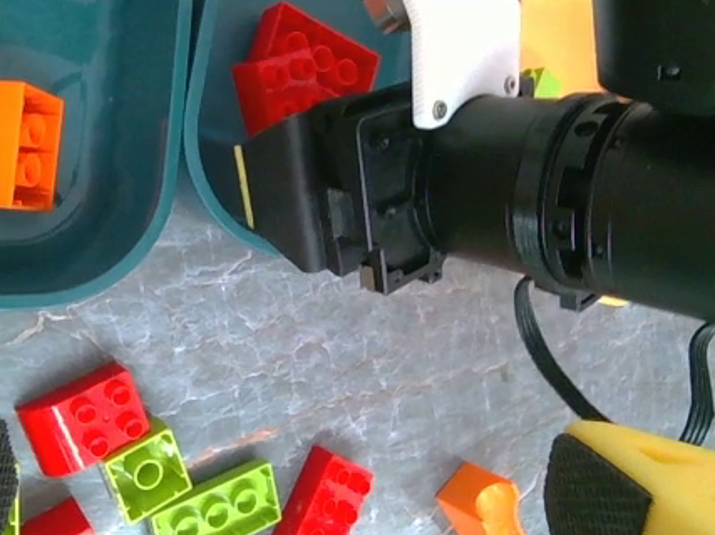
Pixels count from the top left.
After turning the picture upside down, would the red lego located at (87, 418) end up nearer the top edge than the lime rectangular brick located at (225, 510)?
no
If y grows downward from the top of the photo, does the lime rectangular brick located at (225, 510) have a bigger y than the red lego located at (87, 418)?
yes
Hooking the red lego located at (87, 418) and towing it rightward across the picture would take it which way, away from the centre or toward the centre?
toward the centre
If the red lego located at (87, 418) were pushed sideways toward the image's middle, would it go right or left?
right
